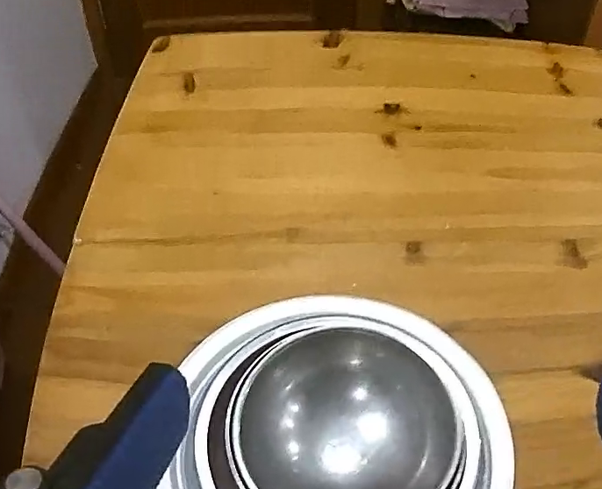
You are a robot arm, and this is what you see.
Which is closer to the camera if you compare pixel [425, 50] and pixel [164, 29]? pixel [425, 50]
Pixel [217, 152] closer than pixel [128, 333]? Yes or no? no
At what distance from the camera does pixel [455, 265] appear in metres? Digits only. 0.413
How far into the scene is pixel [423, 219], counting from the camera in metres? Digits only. 0.443
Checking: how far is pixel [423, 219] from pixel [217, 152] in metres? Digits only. 0.204
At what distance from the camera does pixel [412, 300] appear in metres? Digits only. 0.397
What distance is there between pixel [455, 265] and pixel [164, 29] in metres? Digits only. 1.449
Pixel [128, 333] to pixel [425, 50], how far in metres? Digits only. 0.457
